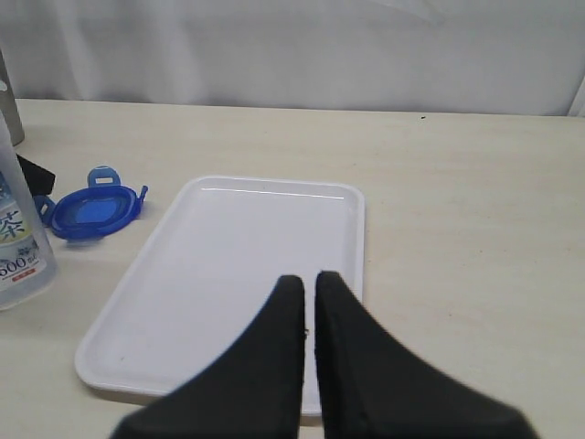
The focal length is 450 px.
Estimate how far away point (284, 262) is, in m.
0.419
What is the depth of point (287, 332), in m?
0.085
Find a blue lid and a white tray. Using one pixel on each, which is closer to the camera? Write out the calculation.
Blue lid: pixel (101, 209), depth ≈ 49.0 cm
White tray: pixel (206, 270), depth ≈ 41.3 cm
Depths: 41.3 < 49.0
Answer: white tray
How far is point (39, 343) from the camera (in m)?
0.351
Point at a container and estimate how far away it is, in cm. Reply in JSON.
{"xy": [27, 260], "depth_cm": 37.7}
